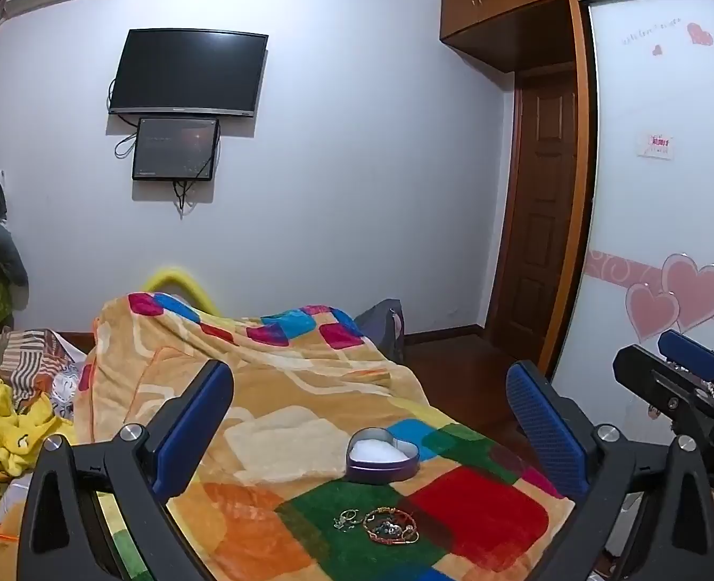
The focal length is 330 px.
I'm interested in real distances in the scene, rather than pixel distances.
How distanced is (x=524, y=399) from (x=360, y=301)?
5.919 feet

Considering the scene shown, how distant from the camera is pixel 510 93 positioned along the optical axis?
1.881 metres

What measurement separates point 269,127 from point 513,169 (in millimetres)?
1632

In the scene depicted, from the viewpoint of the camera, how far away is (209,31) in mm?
1048

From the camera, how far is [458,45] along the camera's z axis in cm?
160.1

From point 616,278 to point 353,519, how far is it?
3.808 ft

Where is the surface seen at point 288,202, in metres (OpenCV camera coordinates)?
(-0.340, -0.433, 1.560)

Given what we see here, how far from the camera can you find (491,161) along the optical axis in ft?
6.659

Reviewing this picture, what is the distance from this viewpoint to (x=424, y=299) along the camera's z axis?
210.8cm

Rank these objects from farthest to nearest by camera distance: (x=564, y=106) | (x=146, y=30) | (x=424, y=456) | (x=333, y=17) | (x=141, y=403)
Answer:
(x=564, y=106) > (x=333, y=17) > (x=146, y=30) > (x=141, y=403) > (x=424, y=456)

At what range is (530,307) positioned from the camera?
1.944 metres

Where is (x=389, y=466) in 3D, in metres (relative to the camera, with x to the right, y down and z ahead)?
(0.039, 0.225, 0.373)

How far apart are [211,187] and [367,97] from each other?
0.947 m

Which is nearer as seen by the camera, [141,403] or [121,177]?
[141,403]

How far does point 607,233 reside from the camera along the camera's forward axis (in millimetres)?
938

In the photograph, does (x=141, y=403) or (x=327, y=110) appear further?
(x=327, y=110)

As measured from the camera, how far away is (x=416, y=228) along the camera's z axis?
6.304ft

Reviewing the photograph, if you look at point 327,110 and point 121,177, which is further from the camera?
point 327,110

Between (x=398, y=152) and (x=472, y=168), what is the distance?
0.593 metres

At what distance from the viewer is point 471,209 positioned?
2.066 metres

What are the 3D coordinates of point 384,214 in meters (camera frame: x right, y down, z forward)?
(0.151, -0.427, 1.798)

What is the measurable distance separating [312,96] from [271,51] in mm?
335

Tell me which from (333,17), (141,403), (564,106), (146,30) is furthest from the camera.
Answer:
(564,106)
